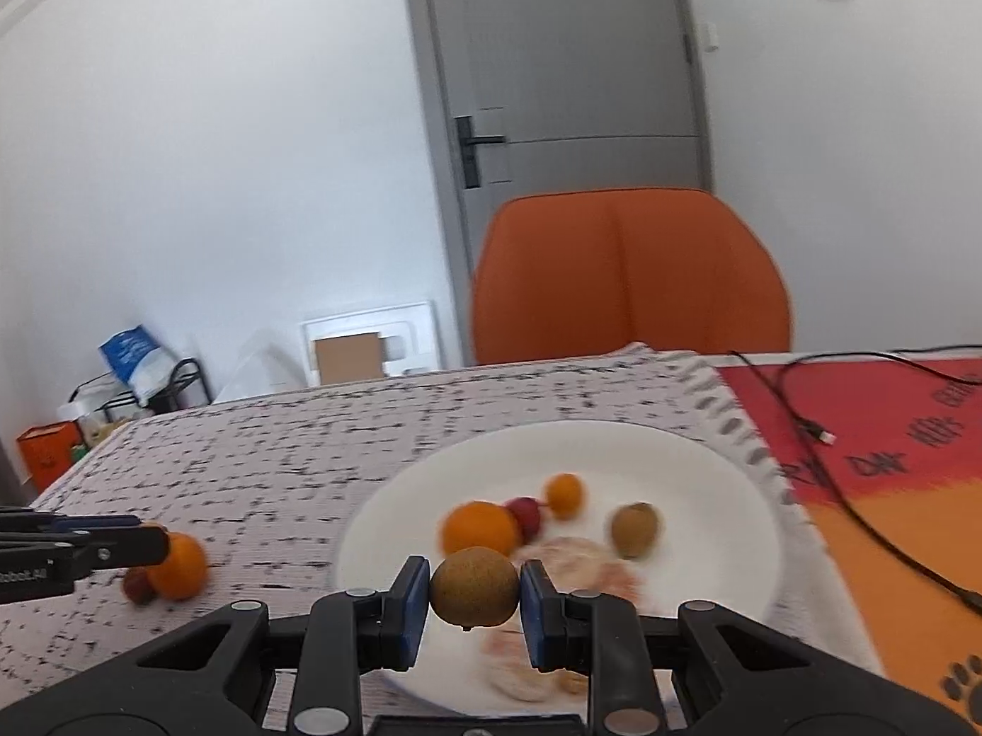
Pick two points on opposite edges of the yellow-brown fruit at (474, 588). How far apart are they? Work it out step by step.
True size ~ 2.0 cm
Edges: (474, 547), (474, 626)
Size in the image = 626 - 547 = 79 px
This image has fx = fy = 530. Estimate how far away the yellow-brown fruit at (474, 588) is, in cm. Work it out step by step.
Distance from the camera = focal length * true size / size in the image = 530 * 2.0 / 79 = 13.4 cm
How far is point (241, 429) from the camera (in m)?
0.485
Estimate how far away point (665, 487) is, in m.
0.277
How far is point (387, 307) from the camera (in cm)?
172.2
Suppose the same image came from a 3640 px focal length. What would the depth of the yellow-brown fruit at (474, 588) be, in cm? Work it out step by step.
Distance from the camera = focal length * true size / size in the image = 3640 * 2.0 / 79 = 92.2 cm
